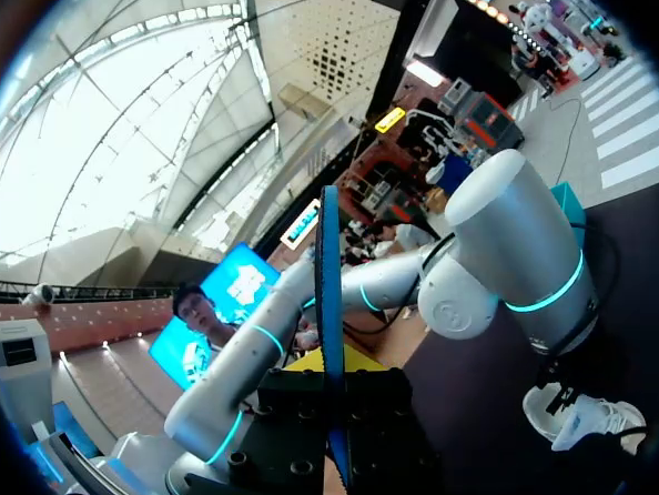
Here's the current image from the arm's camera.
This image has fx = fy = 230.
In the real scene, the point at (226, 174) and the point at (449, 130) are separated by 5.4 m, point to point.
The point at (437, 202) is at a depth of 4.4 m.
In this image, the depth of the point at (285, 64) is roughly 4.3 m.
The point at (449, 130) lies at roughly 4.2 m from the camera.
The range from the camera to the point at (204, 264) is 5.9 m.
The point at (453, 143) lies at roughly 4.6 m from the camera.
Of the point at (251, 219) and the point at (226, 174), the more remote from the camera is the point at (251, 219).
